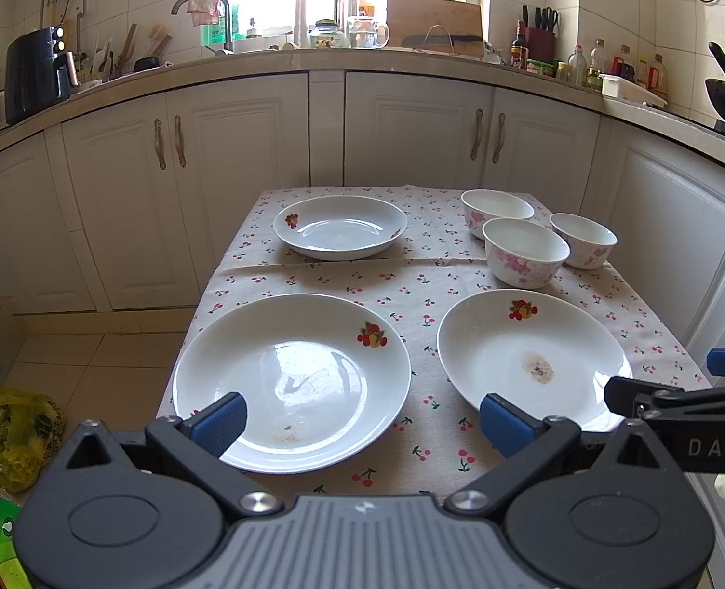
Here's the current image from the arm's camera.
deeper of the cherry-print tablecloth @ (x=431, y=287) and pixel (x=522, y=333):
the cherry-print tablecloth @ (x=431, y=287)
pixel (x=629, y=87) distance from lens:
0.731 meters
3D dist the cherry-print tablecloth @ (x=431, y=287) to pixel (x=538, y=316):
0.126 meters
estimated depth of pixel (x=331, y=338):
0.316 meters
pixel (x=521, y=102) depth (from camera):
0.793 meters
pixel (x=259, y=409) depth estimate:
0.257 meters
